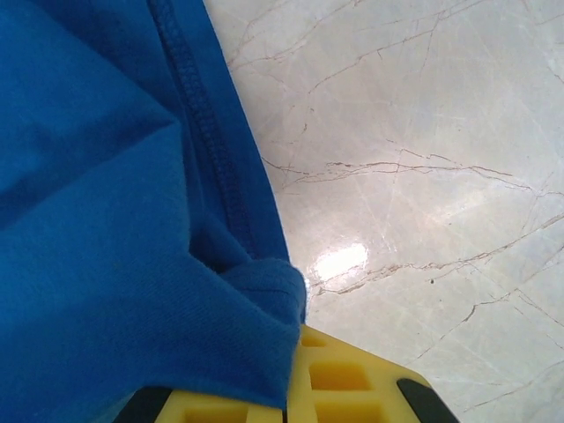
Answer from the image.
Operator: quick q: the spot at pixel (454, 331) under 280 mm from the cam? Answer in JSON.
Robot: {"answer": true}
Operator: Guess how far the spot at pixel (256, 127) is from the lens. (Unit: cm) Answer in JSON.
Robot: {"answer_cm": 13.0}
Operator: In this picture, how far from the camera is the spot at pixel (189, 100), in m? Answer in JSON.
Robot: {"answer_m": 0.123}
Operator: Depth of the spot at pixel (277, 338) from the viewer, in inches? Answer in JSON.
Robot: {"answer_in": 2.7}
